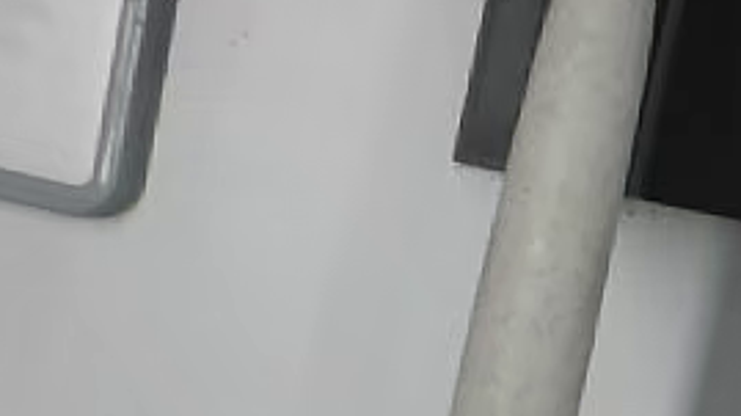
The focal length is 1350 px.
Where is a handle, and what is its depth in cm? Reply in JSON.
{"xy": [535, 318], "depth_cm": 19.8}
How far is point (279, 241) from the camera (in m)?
0.353
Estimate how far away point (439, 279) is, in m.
0.348
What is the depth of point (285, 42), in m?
0.346
